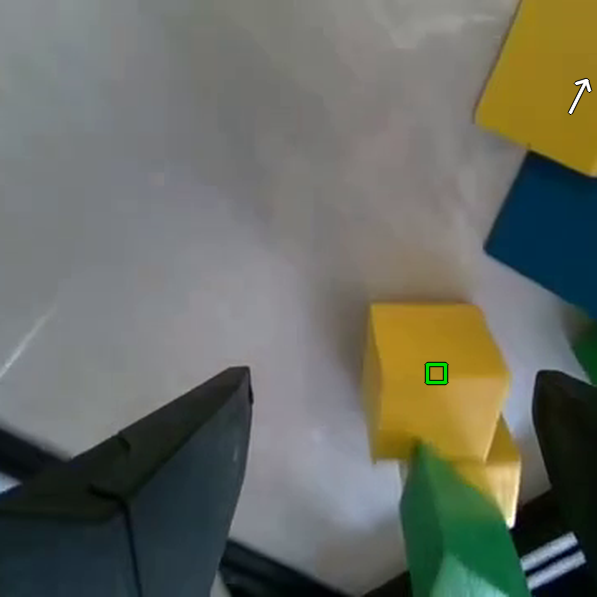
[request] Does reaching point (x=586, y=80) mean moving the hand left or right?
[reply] right
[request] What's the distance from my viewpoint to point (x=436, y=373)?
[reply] ~12.2 cm
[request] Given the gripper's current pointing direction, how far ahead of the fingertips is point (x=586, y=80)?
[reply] ~2.1 cm
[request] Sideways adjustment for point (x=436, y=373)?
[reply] 1.0 cm right
